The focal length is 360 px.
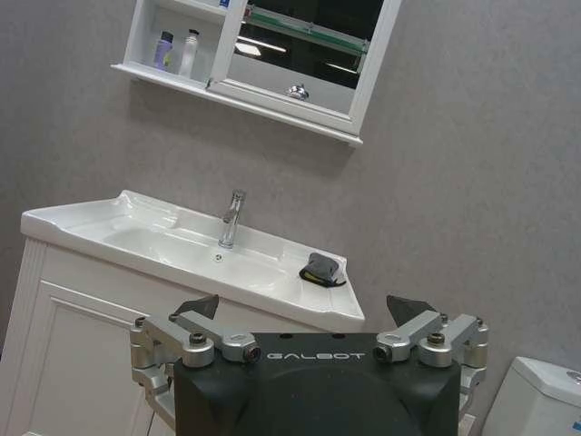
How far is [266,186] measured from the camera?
119.4 cm

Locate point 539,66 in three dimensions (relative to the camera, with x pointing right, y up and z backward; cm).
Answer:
(78.4, 47.5, -108.2)

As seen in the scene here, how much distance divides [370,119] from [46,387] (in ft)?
3.77

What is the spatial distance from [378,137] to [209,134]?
557 mm

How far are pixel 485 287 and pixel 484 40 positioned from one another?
79.7 cm

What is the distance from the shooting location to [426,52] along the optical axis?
1.10 meters

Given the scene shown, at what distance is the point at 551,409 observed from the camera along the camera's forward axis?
106.0cm

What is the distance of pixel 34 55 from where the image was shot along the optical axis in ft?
3.85

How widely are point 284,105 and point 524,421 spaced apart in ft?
4.02

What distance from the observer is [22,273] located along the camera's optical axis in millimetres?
777

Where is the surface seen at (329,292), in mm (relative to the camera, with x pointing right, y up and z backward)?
(124, -204, -1002)

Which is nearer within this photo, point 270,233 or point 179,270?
point 179,270

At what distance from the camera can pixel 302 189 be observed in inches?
46.82

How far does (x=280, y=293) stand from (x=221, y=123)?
1.930ft

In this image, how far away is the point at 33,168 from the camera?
123.3 centimetres

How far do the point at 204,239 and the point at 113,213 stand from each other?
29.7 centimetres

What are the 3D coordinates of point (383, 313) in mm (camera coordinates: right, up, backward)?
(342, -330, -1240)

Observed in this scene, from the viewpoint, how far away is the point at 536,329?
1195 mm

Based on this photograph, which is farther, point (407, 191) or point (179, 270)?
point (407, 191)

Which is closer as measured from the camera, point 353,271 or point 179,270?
point 179,270

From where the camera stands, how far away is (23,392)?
2.712 feet
